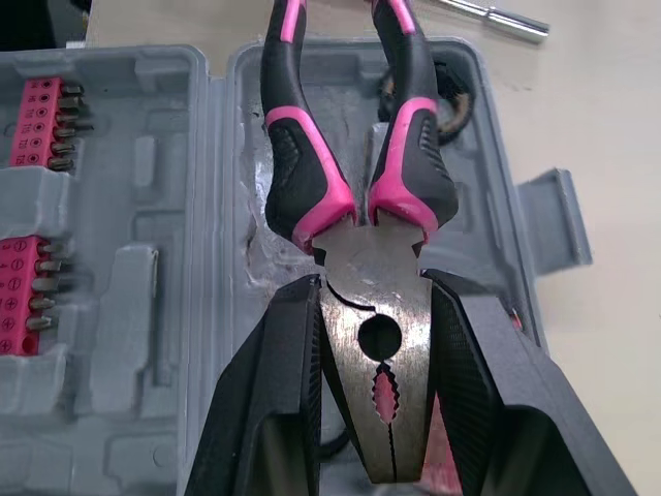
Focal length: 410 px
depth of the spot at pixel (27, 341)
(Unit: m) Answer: The spot at pixel (27, 341) sits about 0.154 m away.
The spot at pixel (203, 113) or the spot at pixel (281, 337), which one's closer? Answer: That's the spot at pixel (281, 337).
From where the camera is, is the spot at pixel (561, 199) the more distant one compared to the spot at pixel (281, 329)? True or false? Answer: true
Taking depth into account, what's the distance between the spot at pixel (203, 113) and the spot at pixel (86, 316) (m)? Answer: Somewhere around 0.099 m.
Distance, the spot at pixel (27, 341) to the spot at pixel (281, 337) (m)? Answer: That's roughly 0.139 m.
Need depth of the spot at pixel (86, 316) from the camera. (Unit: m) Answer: 0.162 m.
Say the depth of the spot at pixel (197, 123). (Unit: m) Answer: It's about 0.178 m away.
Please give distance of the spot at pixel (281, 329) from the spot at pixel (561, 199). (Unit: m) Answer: Approximately 0.143 m.
